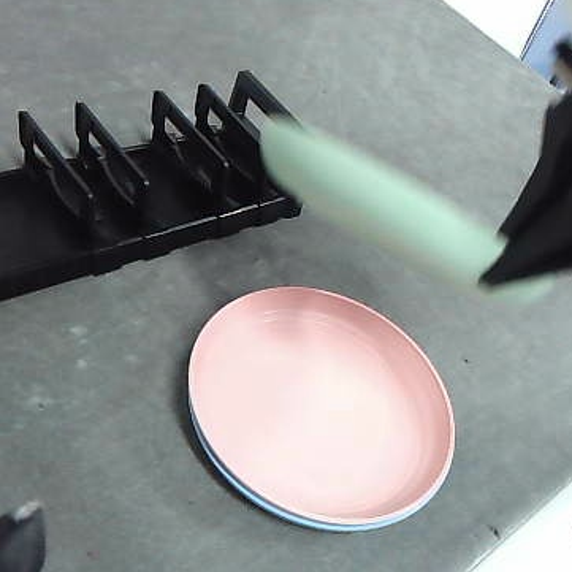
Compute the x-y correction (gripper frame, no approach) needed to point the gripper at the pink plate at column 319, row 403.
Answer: 0.2 cm to the right; 15.9 cm down.
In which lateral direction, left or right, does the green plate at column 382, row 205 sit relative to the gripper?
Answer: Right.
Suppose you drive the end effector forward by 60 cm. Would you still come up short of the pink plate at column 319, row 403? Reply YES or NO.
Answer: NO.
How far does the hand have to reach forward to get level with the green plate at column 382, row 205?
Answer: 35.2 cm.
